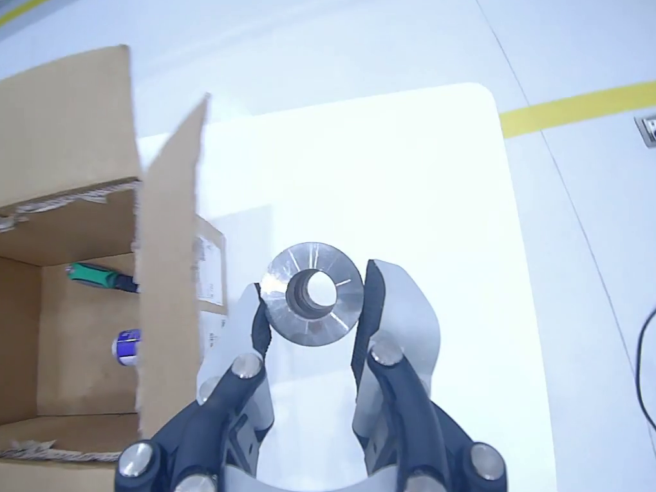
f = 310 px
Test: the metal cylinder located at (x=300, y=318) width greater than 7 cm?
No.
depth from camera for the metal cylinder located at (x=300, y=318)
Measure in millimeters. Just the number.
109
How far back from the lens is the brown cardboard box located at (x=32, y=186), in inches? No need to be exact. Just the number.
11
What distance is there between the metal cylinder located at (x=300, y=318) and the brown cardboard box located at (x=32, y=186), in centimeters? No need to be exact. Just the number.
33
